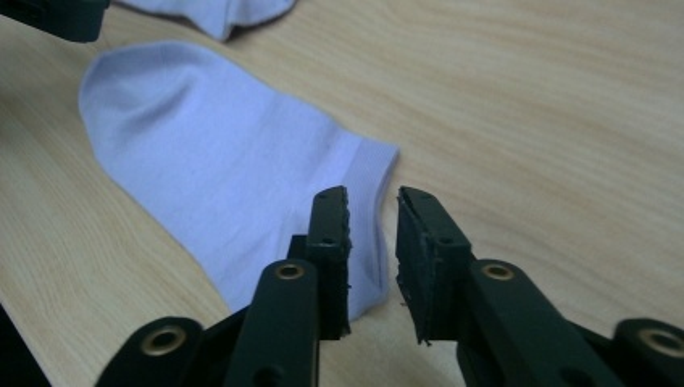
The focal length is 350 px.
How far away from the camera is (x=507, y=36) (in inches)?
6.84

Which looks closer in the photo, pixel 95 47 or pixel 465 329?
pixel 465 329

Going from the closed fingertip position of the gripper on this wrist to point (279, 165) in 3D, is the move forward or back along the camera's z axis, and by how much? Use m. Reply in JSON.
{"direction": "forward", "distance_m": 0.040}

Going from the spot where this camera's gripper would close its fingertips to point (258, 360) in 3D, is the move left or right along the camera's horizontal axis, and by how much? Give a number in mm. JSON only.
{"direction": "left", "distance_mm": 20}

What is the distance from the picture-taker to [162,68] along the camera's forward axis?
0.188 m

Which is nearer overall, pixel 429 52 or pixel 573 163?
pixel 573 163

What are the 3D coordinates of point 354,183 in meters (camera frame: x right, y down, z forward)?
(0.005, -0.004, 0.136)

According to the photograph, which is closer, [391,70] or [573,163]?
[573,163]

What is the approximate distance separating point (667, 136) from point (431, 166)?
0.304 feet

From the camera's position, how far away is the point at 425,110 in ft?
0.524

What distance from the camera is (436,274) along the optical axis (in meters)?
0.070

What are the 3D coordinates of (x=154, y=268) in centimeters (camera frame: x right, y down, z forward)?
(-7.6, 3.1, 14.2)

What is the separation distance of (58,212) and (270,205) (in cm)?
10.6

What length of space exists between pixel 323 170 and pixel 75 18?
0.126m

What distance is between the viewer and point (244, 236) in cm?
14.2

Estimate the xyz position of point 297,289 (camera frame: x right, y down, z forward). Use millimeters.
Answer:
(-8, 17, 63)

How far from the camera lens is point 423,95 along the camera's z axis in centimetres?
16.4

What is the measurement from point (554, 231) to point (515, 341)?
0.093 metres

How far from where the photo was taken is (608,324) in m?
0.111

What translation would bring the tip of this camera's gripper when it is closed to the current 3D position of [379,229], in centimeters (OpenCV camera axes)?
(0.5, 0.6, 1.1)

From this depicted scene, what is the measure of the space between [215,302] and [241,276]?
0.044 feet

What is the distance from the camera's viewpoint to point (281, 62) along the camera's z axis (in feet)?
0.615

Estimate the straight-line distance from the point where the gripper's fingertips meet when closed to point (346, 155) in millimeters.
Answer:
42

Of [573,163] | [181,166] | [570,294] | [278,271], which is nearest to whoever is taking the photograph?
[278,271]

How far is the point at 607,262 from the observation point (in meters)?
0.120

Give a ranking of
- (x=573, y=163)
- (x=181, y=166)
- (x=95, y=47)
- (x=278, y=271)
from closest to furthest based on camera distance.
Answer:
(x=278, y=271), (x=573, y=163), (x=181, y=166), (x=95, y=47)

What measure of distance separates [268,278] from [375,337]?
67 mm
